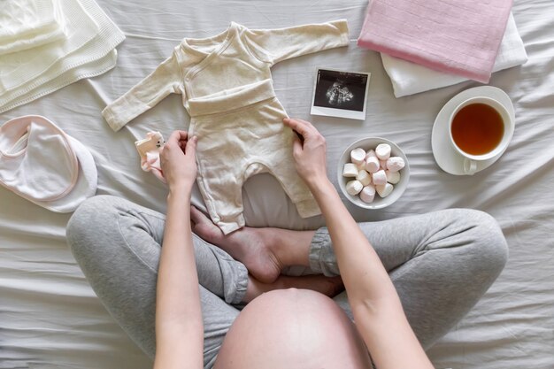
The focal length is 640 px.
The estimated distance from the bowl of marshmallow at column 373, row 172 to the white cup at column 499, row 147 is 8 in.
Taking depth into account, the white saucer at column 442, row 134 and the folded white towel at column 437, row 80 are 4 in apart.
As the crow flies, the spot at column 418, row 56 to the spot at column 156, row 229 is 20 in.
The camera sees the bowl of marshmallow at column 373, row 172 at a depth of 41 in.
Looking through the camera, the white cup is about 41 in away.
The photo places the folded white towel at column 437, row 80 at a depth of 42 in.
